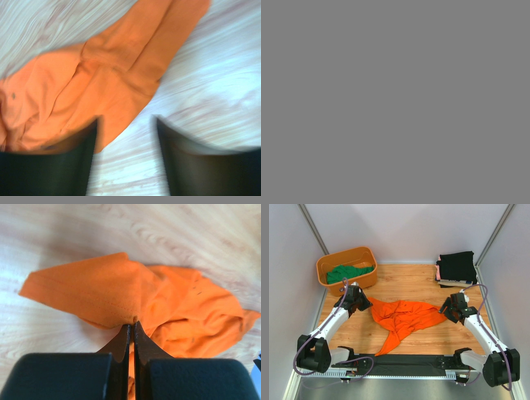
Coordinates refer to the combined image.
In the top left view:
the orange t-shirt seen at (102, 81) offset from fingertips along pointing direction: 0.09 m.
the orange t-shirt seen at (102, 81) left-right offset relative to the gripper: Left: 0.04 m.
